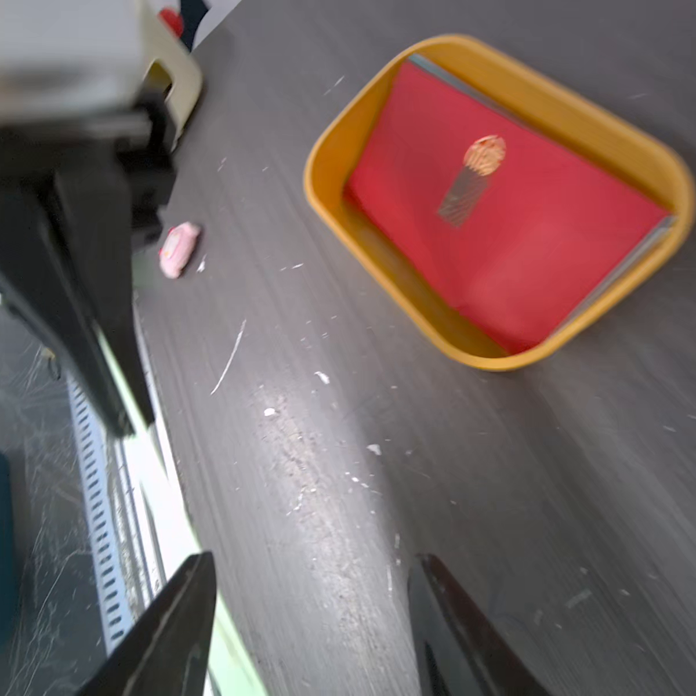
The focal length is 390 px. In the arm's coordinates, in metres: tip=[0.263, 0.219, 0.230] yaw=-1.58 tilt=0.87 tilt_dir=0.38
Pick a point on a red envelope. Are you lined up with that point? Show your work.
Red envelope: at (504, 240)
Going straight down, the gripper lands at: (449, 519)
Gap right in the picture ≈ 0.057 m
Gap up in the picture ≈ 0.167 m
Picture right, in the arm's axes = (cos(yaw), sin(yaw)) = (cos(-1.58), sin(-1.58)) = (-0.009, -1.000)
Picture up, in the arm's axes = (-sin(yaw), cos(yaw)) = (1.000, -0.009)
Move = gap right · picture right + gap up · picture up = 0.057 · (-0.009, -1.000) + 0.167 · (1.000, -0.009) = (0.166, -0.059) m
Target = tip + move = (0.263, 0.219) + (0.166, -0.059) = (0.429, 0.160) m
Length of the move = √(0.166² + (-0.059)²) = 0.176 m
Lined up (within 0.02 m)? 0.176 ≥ 0.02, so no
